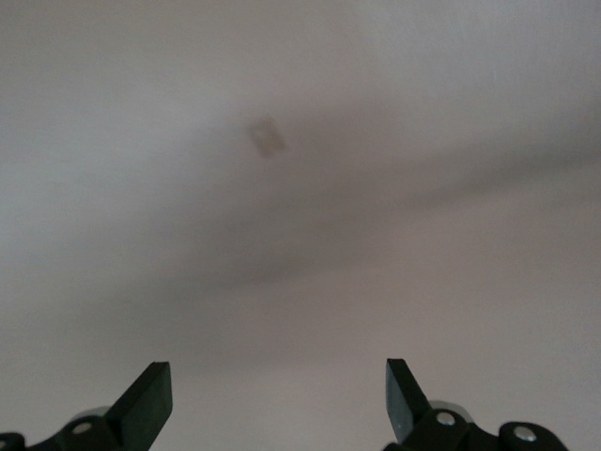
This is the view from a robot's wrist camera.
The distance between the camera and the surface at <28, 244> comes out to 15.5 in.
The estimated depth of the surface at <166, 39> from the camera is 11.1 in.
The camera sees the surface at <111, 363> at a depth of 17.7 in.
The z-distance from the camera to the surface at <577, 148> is 10.3 in.
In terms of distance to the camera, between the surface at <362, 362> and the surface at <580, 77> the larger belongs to the surface at <362, 362>.
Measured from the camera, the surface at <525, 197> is 11.1 in away.
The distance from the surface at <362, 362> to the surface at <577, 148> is 10.5 in.
